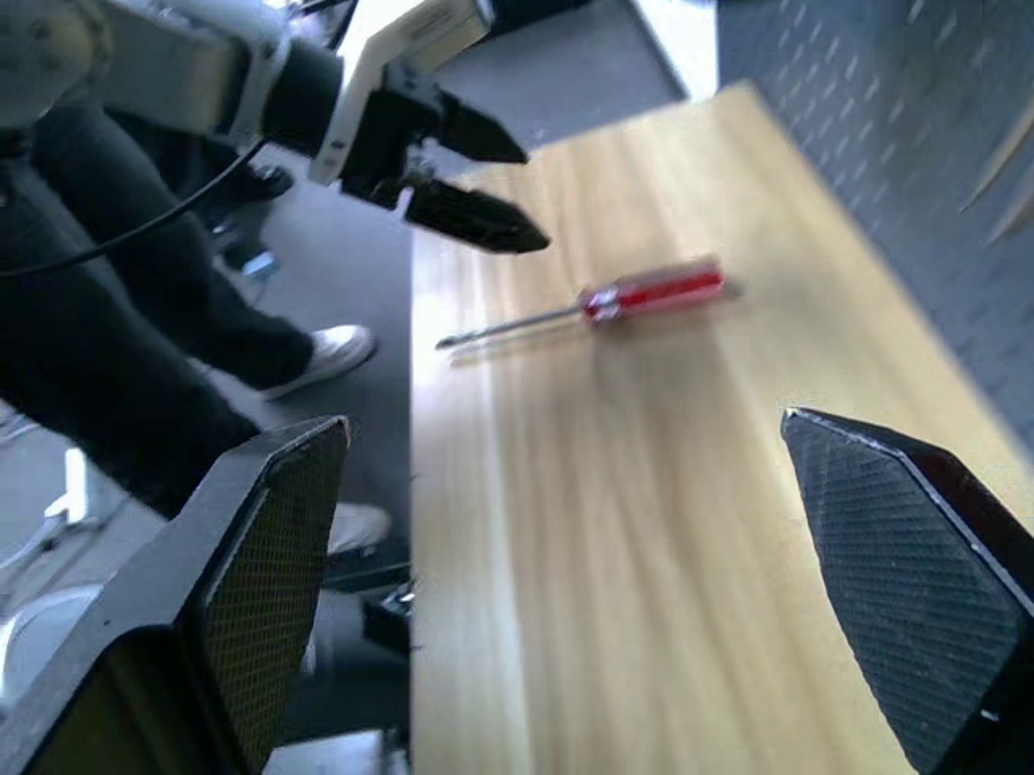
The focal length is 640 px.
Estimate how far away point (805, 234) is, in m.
0.39
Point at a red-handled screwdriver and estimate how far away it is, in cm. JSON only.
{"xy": [698, 281], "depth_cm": 38.2}
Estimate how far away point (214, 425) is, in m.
0.85
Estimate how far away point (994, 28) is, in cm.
25.0
